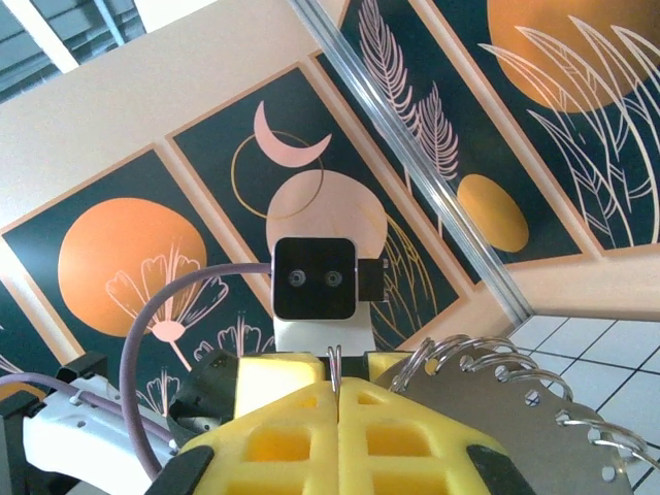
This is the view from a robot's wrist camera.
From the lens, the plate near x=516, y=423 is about 12.3cm away.
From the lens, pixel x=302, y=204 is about 84.0cm away.
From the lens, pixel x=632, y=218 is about 54.5cm away.
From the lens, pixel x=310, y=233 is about 83.6cm away.
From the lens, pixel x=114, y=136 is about 77.5cm away.
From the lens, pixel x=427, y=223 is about 88.5cm away.
